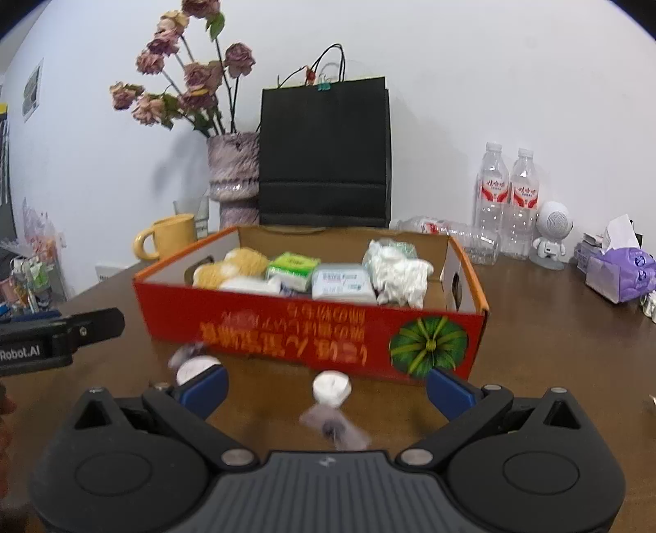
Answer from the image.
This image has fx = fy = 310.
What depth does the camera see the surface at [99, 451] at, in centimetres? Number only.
4.6
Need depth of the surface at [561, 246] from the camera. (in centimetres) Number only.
49.2
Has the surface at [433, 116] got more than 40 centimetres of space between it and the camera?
yes
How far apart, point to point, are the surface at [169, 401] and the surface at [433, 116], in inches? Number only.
25.7
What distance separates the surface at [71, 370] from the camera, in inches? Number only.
9.4
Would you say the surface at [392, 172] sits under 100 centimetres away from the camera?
yes
